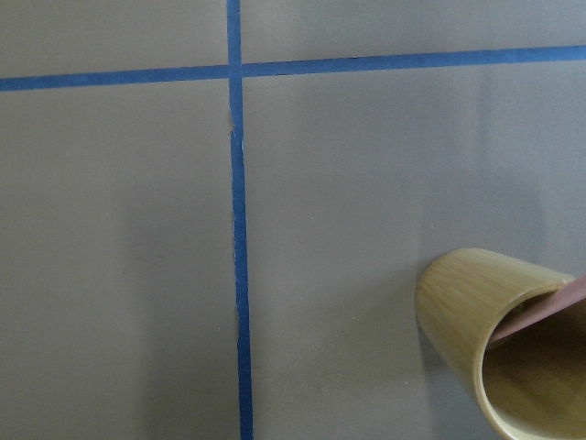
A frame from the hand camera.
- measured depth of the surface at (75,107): 327 mm
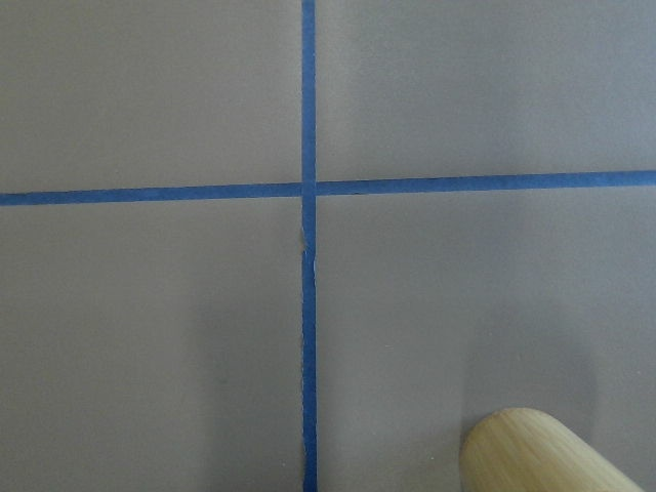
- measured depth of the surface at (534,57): 336 mm
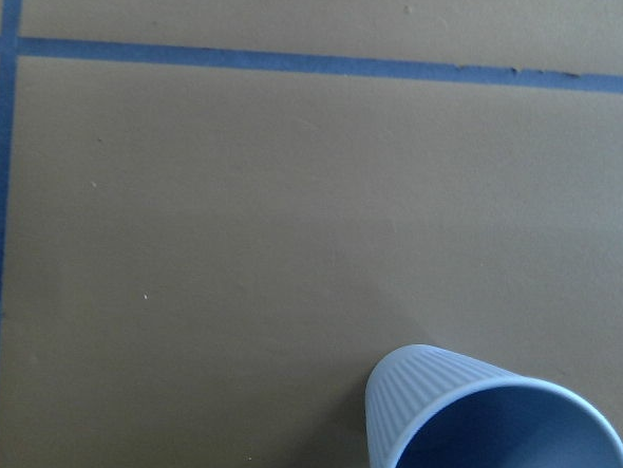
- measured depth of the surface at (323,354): 257 mm
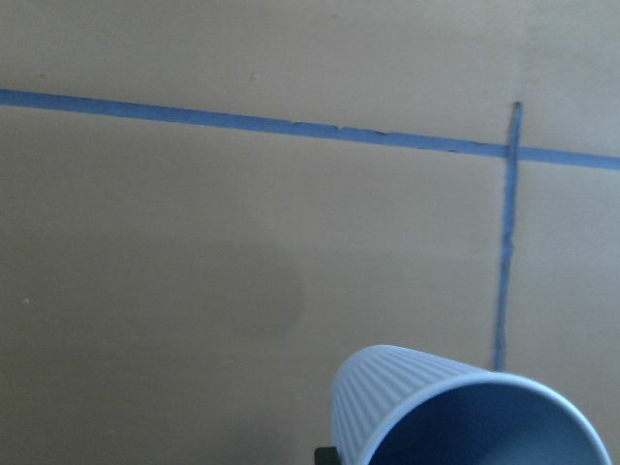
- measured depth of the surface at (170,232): 298 mm
